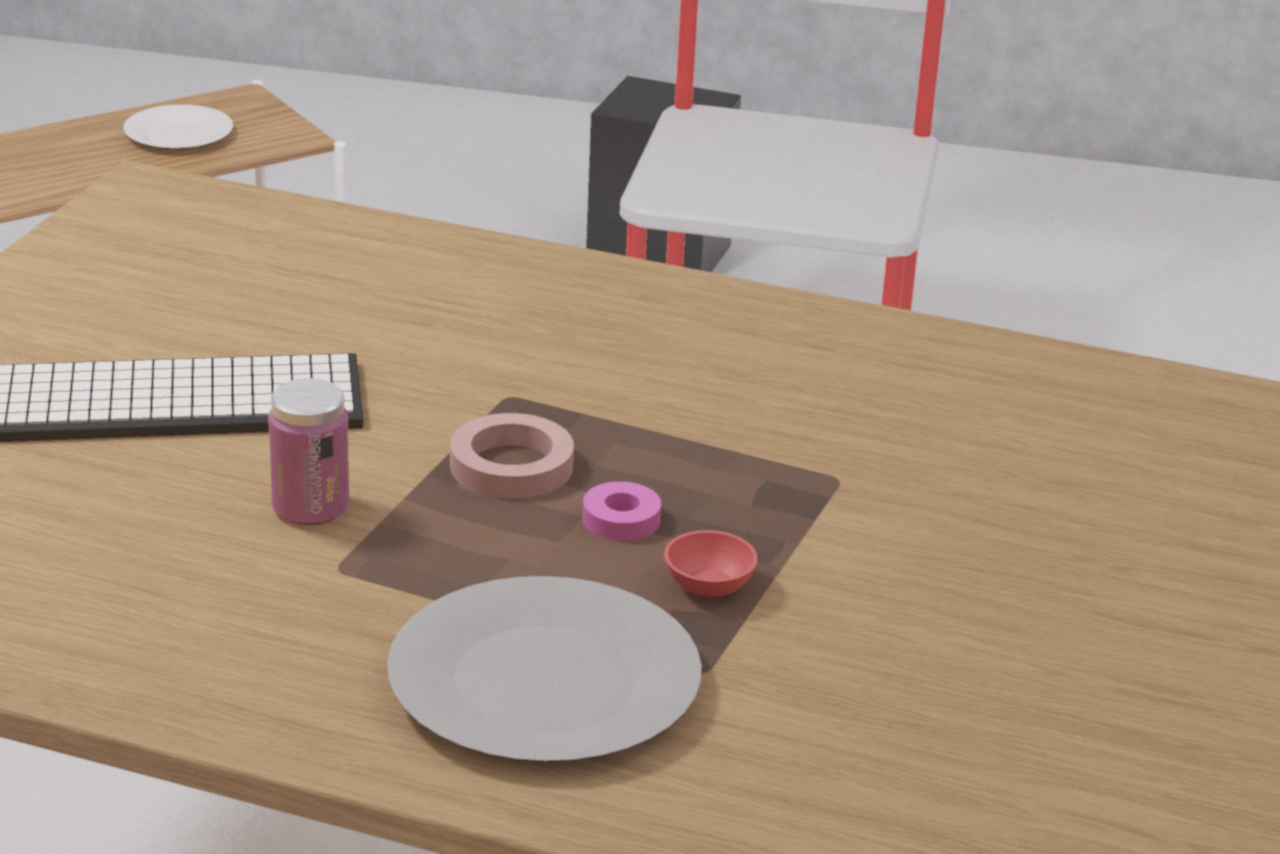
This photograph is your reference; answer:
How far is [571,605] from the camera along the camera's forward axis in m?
2.069

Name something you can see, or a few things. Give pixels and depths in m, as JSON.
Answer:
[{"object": "jar", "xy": [309, 451], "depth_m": 2.137}]

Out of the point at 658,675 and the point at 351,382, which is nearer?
the point at 658,675

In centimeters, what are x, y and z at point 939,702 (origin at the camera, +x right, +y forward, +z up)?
(24.3, 199.2, -22.4)

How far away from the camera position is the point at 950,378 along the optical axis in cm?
246.9

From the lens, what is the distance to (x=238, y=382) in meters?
2.365

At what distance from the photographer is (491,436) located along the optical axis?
2.304 metres

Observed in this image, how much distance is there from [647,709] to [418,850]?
1.135 meters

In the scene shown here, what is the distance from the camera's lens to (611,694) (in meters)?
1.974

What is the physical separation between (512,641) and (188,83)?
10.759 feet

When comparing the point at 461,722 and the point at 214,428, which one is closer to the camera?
the point at 461,722

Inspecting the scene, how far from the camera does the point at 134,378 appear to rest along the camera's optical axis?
2.363 meters

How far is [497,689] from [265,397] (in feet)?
1.647

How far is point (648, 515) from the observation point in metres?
2.183

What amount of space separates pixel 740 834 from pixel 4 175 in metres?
1.817

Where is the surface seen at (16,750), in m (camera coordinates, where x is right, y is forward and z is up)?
(-0.800, 3.143, -0.415)

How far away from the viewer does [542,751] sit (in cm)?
188.8
